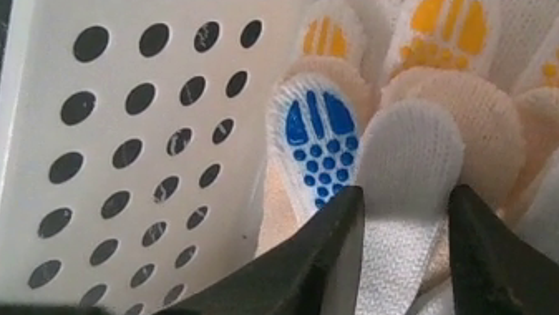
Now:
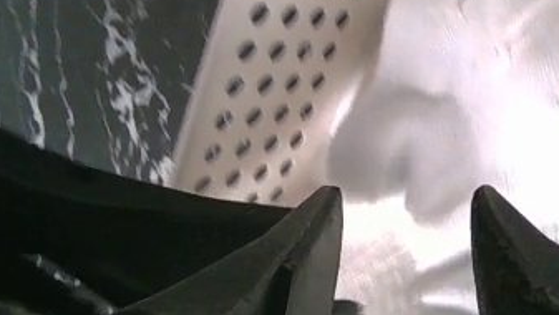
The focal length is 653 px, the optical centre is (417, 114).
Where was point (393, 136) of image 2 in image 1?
out of view
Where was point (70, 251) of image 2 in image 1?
out of view
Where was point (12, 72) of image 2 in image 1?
out of view
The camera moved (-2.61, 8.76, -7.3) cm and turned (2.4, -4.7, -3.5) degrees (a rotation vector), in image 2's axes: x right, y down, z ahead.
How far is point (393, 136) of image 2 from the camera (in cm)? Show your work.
Same point in image 1: out of view, so can't triangulate
Depth: about 23.4 cm
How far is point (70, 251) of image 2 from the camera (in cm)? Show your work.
Same point in image 1: out of view, so can't triangulate
Depth: about 19.0 cm
